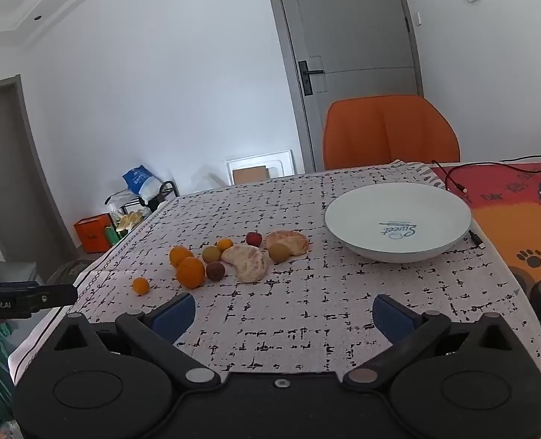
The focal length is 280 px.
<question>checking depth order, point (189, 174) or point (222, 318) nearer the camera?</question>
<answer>Pretty sure it's point (222, 318).</answer>
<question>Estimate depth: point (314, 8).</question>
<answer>141 cm.</answer>
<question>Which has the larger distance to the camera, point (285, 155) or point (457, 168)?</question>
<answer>Point (285, 155), it's more distant.</answer>
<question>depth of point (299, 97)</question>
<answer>Maybe 171 cm.</answer>
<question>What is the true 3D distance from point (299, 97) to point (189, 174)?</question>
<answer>My estimate is 101 cm.</answer>
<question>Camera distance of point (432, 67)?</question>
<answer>That's 127 cm.</answer>
